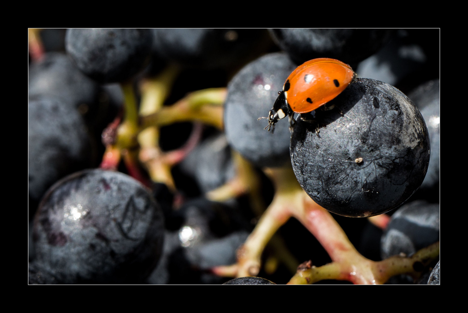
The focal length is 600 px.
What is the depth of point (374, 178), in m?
0.054
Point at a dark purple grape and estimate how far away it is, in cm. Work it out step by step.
Location: (361, 151)
Opposite edges: (305, 190), (419, 111)
Apparent size = √((419 − 305)² + (190 − 111)²) = 139 px
Real size ≈ 1.2 cm
Depth = focal length × real size / apparent size = 600 × 1.2 / 139 = 5.2 cm
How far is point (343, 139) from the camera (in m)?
0.054
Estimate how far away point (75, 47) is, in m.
0.077
